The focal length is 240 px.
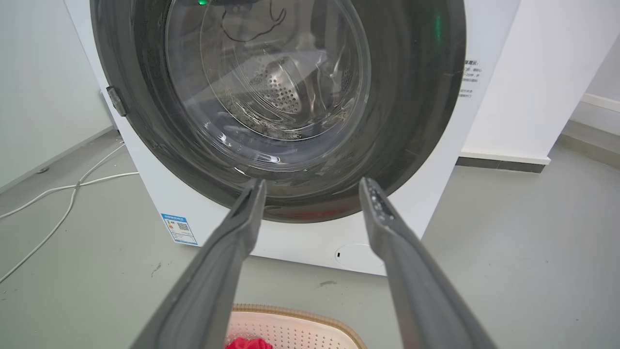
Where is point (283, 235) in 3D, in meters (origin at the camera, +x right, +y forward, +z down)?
(-0.056, 0.561, 0.151)

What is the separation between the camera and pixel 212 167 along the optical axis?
0.432 m

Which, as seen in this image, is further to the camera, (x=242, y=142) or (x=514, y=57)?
(x=514, y=57)

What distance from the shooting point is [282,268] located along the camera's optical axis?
2.115 feet

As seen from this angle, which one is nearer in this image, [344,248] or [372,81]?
[372,81]

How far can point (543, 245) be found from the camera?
2.249 ft

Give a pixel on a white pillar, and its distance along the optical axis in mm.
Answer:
(533, 87), 811 mm

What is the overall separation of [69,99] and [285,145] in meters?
1.192

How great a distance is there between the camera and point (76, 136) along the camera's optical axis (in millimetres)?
1068

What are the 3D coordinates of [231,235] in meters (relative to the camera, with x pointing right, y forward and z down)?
(-0.026, 0.080, 0.022)

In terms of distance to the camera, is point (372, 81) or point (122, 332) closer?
point (372, 81)

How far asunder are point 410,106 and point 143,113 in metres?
0.412

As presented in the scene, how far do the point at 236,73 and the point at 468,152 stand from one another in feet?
3.332

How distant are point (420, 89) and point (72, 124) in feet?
4.674

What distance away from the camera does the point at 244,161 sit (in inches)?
17.09

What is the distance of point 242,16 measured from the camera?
339mm

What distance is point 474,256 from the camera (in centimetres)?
66.8

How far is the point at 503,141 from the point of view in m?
0.951
